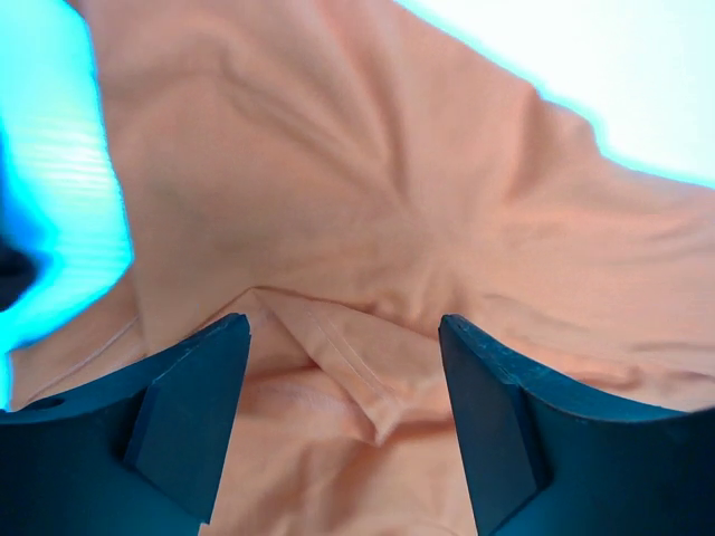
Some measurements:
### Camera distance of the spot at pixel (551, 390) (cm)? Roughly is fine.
8cm.

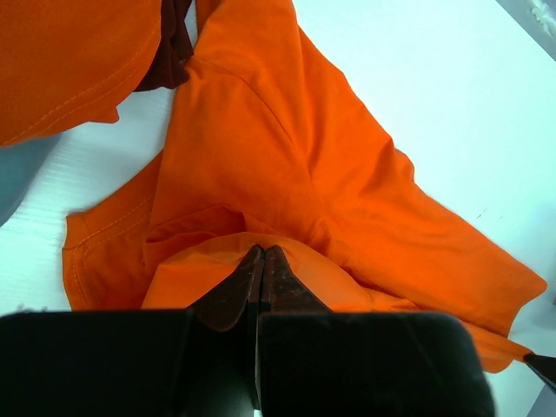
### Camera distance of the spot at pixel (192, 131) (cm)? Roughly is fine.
24cm.

